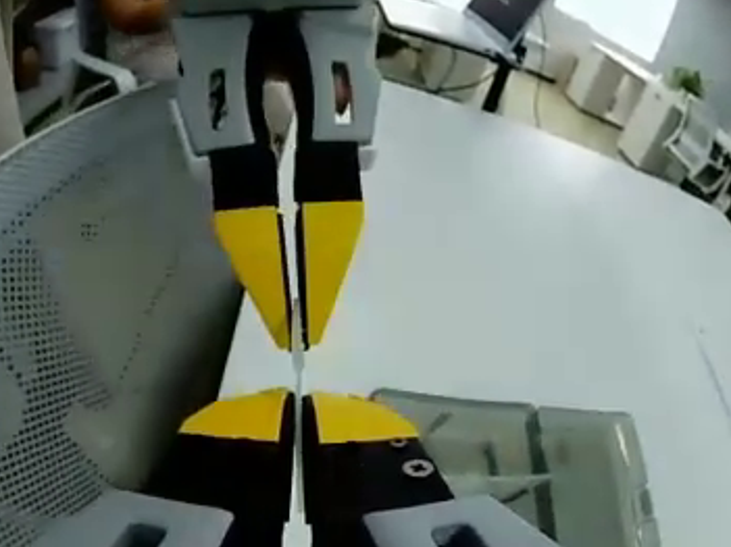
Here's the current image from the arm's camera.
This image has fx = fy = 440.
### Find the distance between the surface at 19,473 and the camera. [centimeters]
Approx. 13.4 centimeters.

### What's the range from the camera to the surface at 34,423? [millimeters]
Approx. 149 millimeters.

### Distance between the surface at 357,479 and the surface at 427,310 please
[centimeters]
Approx. 29.9 centimeters.

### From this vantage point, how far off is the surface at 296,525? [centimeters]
Approx. 21.8 centimeters.

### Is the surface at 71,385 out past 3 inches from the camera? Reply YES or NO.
YES.

